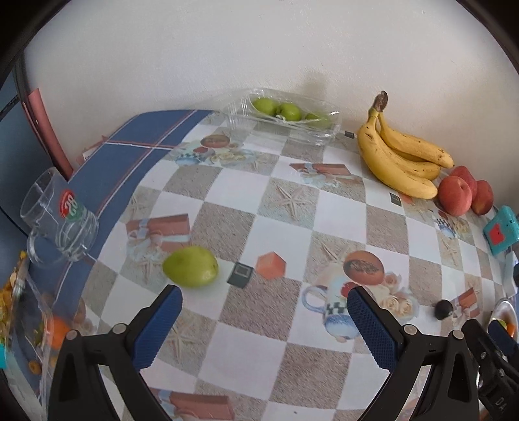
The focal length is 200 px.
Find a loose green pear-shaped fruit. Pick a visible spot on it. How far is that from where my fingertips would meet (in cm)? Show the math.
Where the fingertips would meet: at (262, 279), depth ≈ 13.1 cm
Loose green pear-shaped fruit: at (190, 266), depth ≈ 16.3 cm
Ahead = object depth - fingertip depth = 16.3 - 13.1 = 3.2 cm
Right of the fingertips ≈ -6.2 cm
Down from the fingertips ≈ -0.1 cm
Total distance = √(ahead² + right² + down²) = √(3.2² + (-6.2)² + (-0.1)²) = 7.0 cm
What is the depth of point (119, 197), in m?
0.25
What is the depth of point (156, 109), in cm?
40.9
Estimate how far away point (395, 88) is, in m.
0.24
